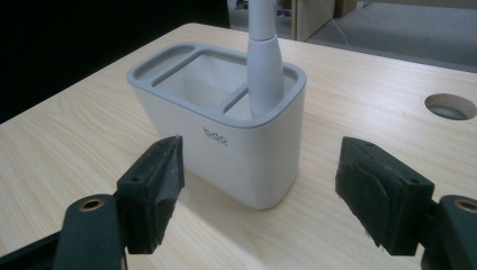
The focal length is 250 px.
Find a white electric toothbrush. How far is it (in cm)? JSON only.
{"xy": [263, 55], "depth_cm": 14.2}
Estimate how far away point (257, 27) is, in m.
0.135
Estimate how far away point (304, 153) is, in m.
0.268
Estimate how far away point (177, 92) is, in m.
0.239
